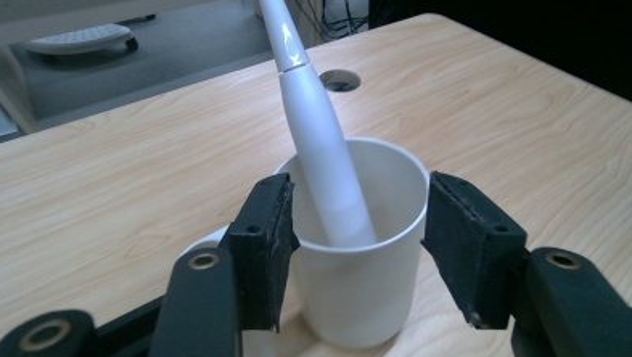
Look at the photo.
**Give the pixel coordinates of the cup. If something is missing from the image, reply 'None'.**
[361, 295]

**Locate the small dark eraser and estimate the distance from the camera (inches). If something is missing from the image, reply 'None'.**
None

